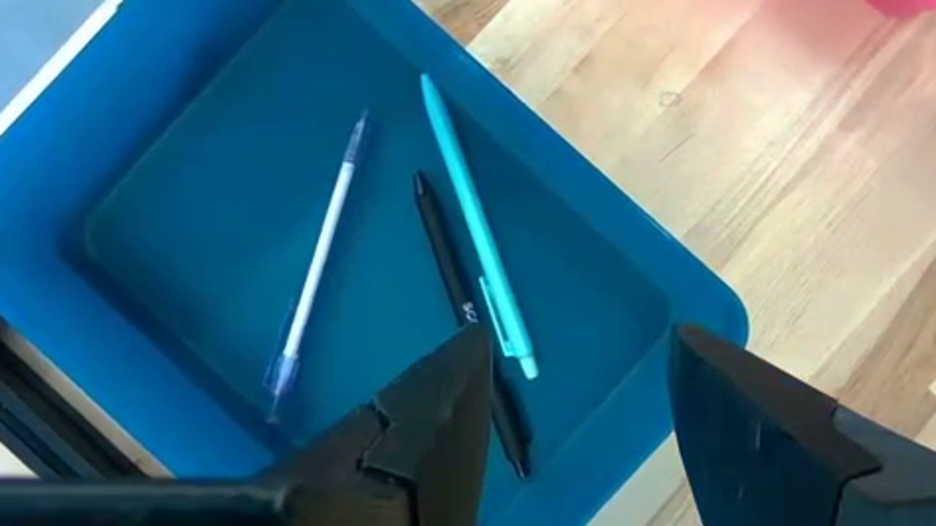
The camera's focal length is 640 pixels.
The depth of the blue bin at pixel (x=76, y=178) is 28 cm.
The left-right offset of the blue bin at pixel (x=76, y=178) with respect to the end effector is 21 cm to the left.
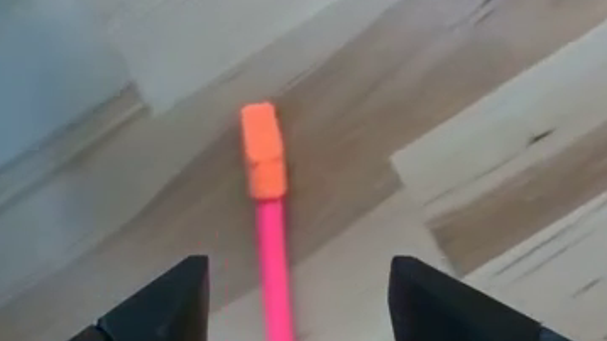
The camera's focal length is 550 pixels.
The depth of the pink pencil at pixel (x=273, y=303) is 15 cm.
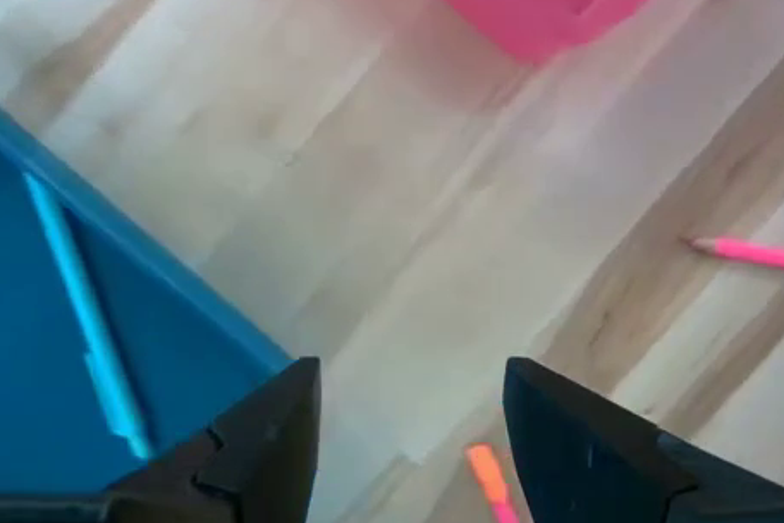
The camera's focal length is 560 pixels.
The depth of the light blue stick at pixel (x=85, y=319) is 24 cm.
